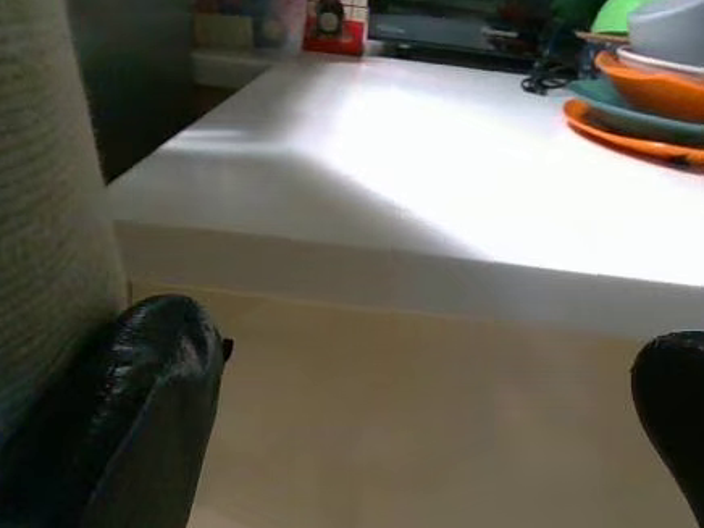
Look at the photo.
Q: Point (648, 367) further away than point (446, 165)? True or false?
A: False.
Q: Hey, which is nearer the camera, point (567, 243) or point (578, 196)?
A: point (567, 243)
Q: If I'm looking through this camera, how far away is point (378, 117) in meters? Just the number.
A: 0.55
